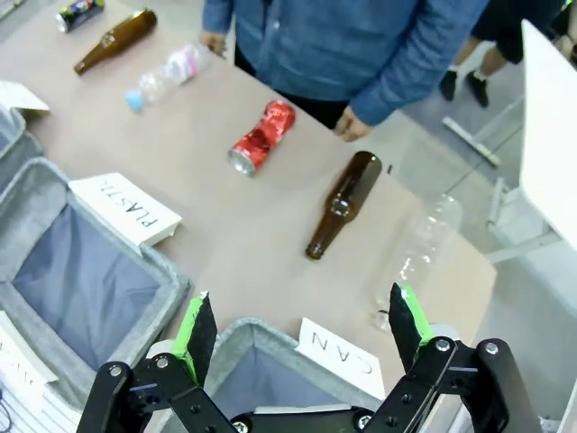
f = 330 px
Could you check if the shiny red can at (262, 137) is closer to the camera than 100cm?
yep

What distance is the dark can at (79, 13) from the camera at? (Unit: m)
approx. 0.506m

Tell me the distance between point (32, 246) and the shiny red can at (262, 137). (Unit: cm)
approx. 39.7cm

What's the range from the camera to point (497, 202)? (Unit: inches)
approx. 69.5in

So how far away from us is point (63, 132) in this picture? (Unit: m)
approx. 0.461m

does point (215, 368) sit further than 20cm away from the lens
yep

